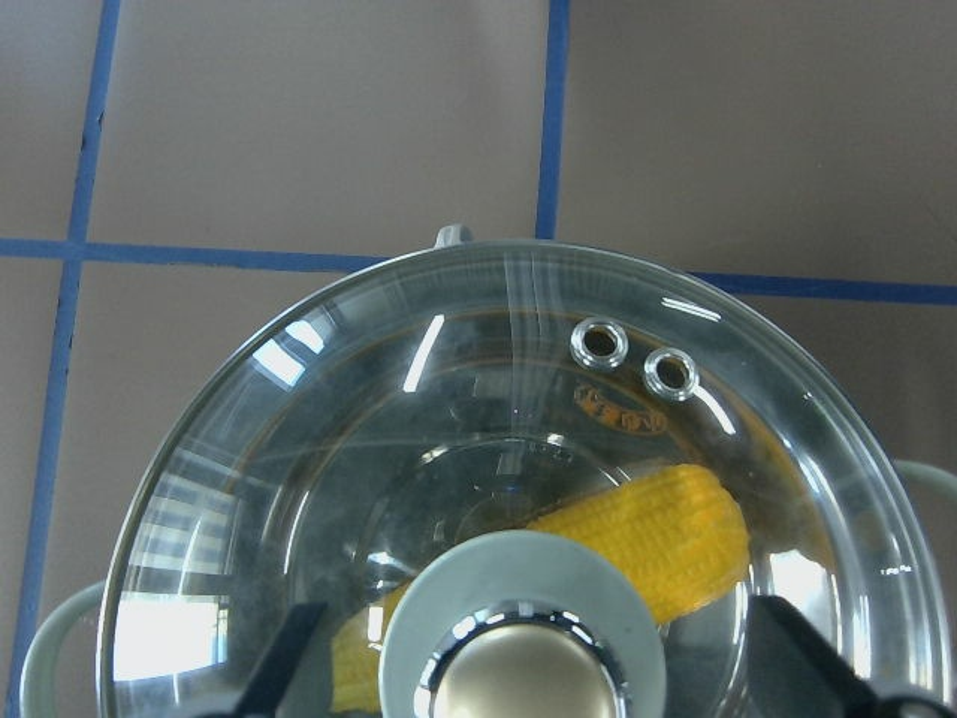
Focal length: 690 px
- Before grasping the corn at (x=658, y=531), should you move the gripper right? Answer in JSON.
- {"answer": true}
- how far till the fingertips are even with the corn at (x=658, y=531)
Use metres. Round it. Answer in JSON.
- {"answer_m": 0.08}
